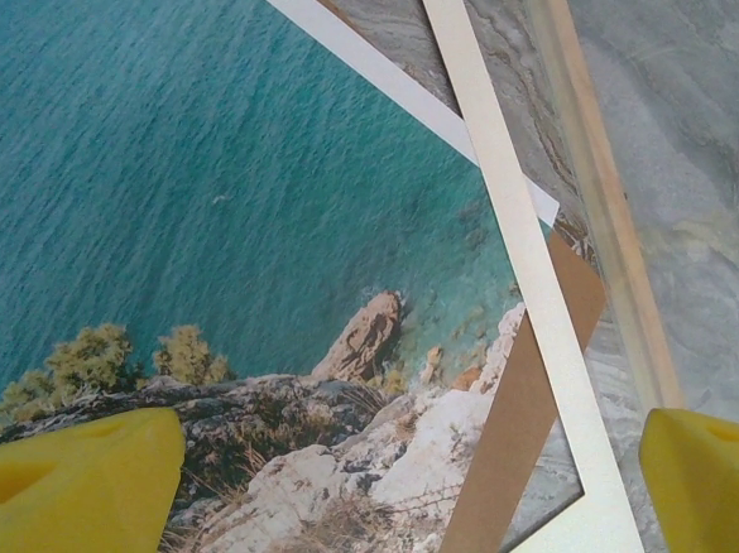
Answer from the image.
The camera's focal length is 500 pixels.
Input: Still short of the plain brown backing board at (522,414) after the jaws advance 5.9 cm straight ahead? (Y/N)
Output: Y
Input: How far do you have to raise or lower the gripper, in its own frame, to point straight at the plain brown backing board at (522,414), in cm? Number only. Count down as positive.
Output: +8.9
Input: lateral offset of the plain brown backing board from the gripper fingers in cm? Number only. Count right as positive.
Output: +5.0
